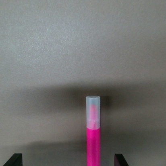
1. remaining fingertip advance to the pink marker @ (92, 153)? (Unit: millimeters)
9 mm
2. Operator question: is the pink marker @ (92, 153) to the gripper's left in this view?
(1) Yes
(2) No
2
